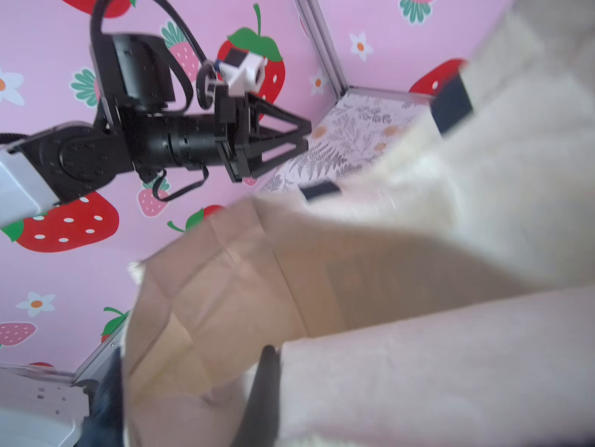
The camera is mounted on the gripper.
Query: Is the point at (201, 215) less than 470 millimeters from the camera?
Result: nope
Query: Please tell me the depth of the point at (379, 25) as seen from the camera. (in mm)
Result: 521
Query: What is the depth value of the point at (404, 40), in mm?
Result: 511
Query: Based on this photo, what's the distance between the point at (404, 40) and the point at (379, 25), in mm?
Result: 60
